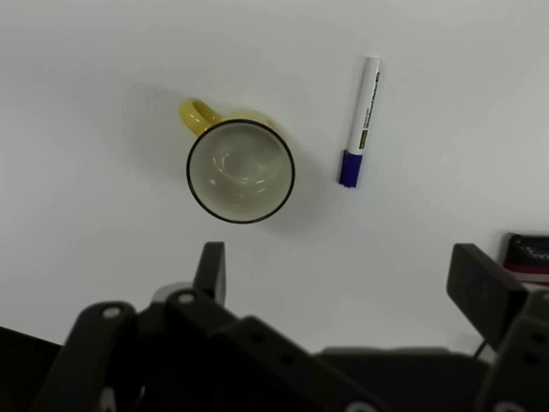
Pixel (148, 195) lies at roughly 47.0 centimetres from the camera.
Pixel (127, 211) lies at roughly 47.9 centimetres from the camera.
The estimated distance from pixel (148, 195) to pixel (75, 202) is 8.6 centimetres.
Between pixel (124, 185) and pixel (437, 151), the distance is 34.0 centimetres.
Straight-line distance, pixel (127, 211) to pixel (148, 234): 3.6 centimetres.
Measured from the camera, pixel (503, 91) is 42.1 centimetres away.
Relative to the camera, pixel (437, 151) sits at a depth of 44.5 centimetres.
